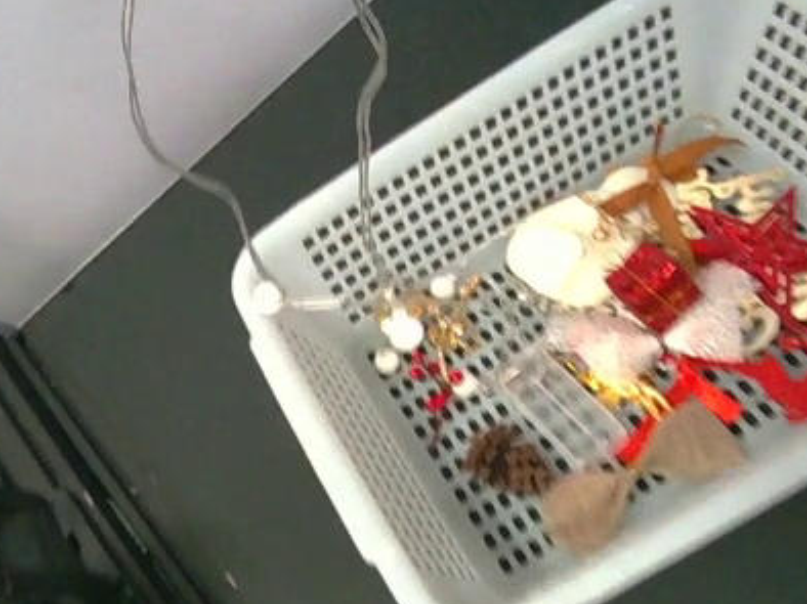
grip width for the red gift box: 4.3 centimetres
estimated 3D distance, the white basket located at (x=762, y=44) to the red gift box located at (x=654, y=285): 15.5 centimetres
